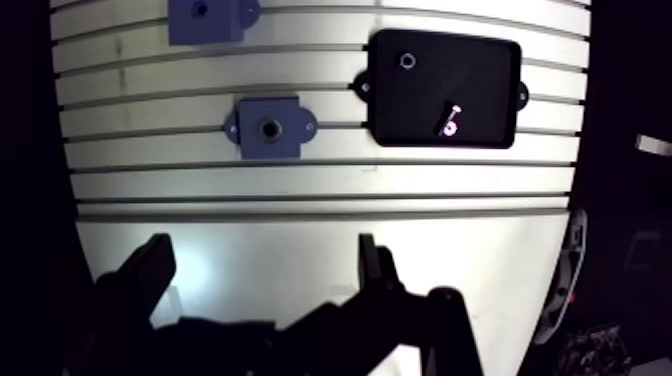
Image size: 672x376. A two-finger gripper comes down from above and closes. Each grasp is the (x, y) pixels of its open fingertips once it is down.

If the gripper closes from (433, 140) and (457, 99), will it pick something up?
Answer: No

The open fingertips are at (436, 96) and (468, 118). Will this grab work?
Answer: Yes

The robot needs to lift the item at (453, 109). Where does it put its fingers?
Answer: [[432, 99], [470, 124]]

